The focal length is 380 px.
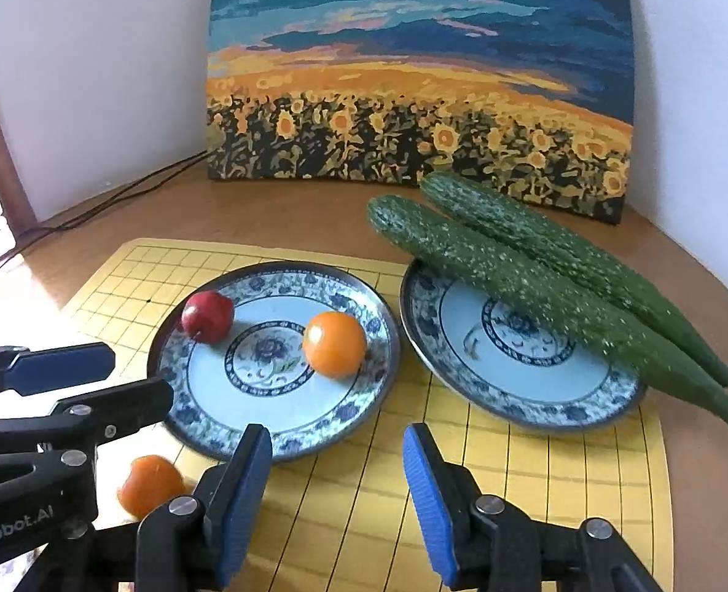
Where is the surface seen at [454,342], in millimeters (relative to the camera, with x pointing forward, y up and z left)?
(219, -27, -54)

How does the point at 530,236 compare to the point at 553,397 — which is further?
the point at 530,236

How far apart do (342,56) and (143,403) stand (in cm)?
38.1

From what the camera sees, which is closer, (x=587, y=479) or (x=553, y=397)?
(x=587, y=479)

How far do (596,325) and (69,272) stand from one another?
0.447 m

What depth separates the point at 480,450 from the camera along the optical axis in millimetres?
174

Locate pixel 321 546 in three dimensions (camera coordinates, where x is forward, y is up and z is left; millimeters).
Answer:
(138, -109, 17)

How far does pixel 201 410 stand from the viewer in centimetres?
18.3

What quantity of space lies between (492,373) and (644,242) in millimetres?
308

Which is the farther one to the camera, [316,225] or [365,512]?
[316,225]

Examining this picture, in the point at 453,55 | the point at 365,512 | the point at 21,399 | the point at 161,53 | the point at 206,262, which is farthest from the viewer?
the point at 161,53

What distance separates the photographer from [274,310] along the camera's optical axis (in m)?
0.243

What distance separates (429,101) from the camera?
0.355 metres

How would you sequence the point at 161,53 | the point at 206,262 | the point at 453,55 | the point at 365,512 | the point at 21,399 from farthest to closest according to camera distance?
the point at 161,53, the point at 453,55, the point at 206,262, the point at 21,399, the point at 365,512

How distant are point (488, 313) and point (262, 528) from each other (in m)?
0.185

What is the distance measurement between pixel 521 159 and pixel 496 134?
3.7 cm

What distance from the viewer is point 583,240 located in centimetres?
21.9

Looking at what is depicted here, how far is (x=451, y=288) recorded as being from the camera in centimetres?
25.6

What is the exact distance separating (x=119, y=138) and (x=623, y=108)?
635 mm

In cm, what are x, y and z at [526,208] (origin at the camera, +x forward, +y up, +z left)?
(24.2, 6.3, -11.3)

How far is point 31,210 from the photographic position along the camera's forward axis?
38.6 centimetres

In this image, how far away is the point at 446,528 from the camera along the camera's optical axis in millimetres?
67

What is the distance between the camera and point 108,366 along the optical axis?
145 mm
